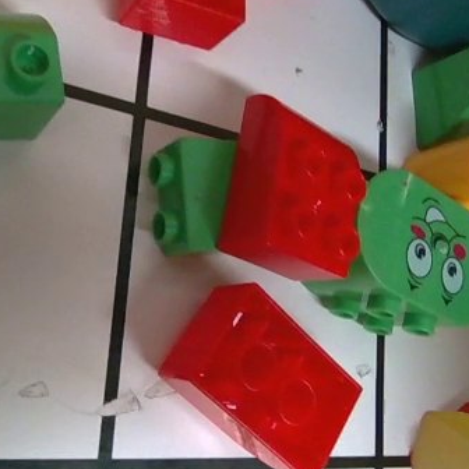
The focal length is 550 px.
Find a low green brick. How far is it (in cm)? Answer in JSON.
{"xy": [184, 190], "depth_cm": 14.9}
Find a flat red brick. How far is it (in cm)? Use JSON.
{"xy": [263, 380], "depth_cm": 14.5}
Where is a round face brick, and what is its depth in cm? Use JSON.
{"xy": [423, 247], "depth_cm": 16.4}
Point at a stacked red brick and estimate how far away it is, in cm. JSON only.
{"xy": [293, 189], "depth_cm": 14.2}
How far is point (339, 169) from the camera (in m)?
0.150
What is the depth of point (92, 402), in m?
0.146
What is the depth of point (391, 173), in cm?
16.3
